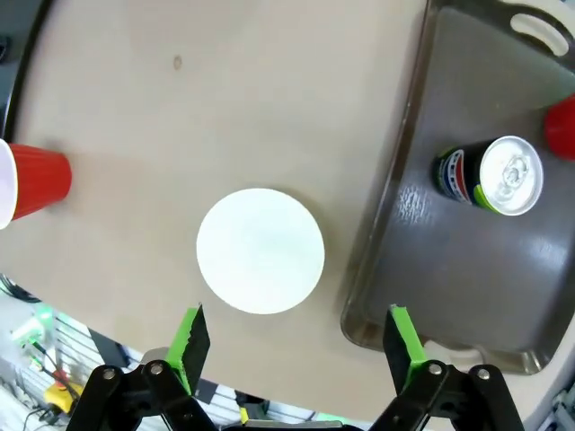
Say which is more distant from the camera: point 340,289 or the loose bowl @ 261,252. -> point 340,289
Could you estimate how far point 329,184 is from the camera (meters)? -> 0.308 meters
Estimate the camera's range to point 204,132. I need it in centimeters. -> 31.3 centimeters
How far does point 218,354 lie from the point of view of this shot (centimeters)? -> 35.7 centimeters
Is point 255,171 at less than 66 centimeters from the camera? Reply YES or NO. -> YES
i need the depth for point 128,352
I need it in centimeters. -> 54.7 centimeters
